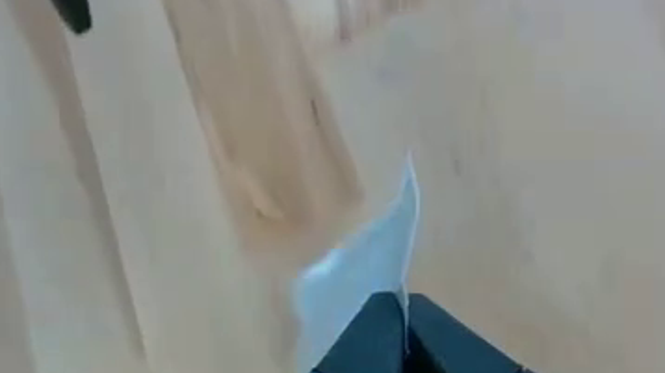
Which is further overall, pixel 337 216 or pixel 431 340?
pixel 337 216

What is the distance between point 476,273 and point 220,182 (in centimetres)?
8.6

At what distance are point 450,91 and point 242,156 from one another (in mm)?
68

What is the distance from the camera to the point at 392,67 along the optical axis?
0.592ft

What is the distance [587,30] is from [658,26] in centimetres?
1.7

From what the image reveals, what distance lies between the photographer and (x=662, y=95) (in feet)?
0.490

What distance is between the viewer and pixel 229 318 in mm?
184

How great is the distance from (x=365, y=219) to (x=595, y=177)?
2.46 inches

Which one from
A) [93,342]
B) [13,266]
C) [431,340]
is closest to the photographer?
[431,340]

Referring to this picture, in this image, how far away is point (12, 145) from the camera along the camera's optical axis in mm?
237

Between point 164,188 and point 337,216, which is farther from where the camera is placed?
point 164,188

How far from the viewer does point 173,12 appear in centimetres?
21.8

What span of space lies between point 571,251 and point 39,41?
8.27 inches

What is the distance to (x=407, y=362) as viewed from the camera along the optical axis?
0.284 feet

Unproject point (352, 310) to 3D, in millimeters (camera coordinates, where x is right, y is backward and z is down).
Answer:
(6, -170, 35)

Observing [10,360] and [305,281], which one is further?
[10,360]

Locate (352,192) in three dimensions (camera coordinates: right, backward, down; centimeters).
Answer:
(0.6, -17.7, 0.2)

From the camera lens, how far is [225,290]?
187 mm

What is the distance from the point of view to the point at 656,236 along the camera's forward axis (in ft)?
0.469

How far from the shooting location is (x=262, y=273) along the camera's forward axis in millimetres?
183

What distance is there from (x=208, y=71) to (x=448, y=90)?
8.3 centimetres

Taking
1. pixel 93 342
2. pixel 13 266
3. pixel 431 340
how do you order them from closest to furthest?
1. pixel 431 340
2. pixel 93 342
3. pixel 13 266

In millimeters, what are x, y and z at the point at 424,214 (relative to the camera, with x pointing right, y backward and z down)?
(25, -167, 8)
